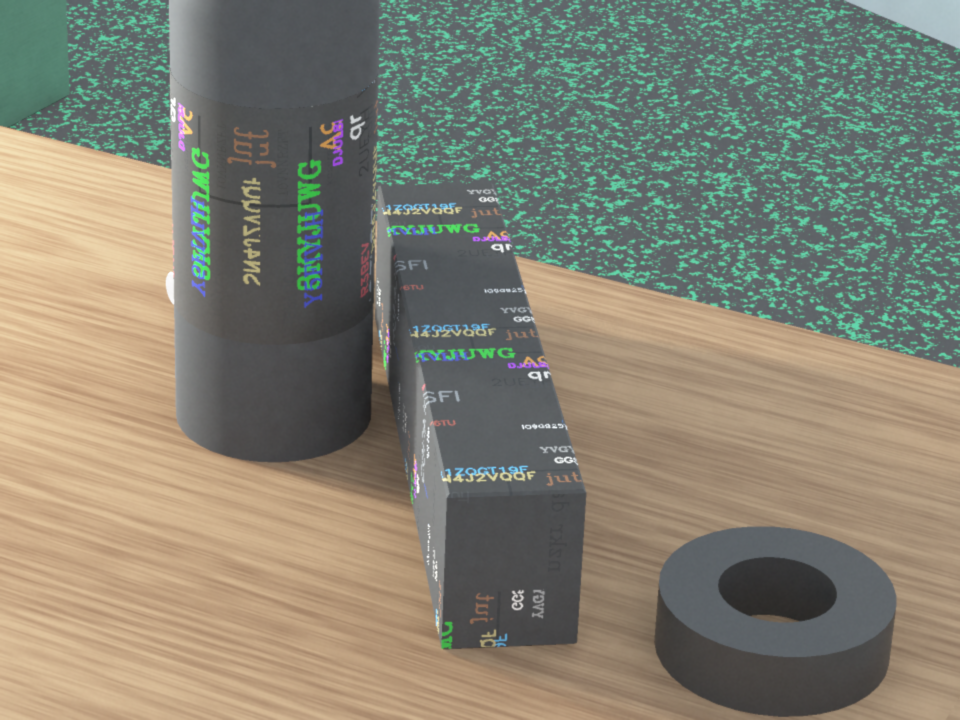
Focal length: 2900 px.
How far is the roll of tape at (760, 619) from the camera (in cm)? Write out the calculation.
Physical span ≈ 6.2 cm
Endpoints: (657, 609), (892, 633)
Apparent span = √((892 − 657)² + (633 − 609)²) = 236 px
Distance = focal length × physical span ÷ apparent span = 2900 × 6.2 ÷ 236 = 76.2 cm
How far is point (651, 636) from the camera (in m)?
0.793
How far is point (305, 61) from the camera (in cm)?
80.7
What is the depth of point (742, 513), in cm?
85.1
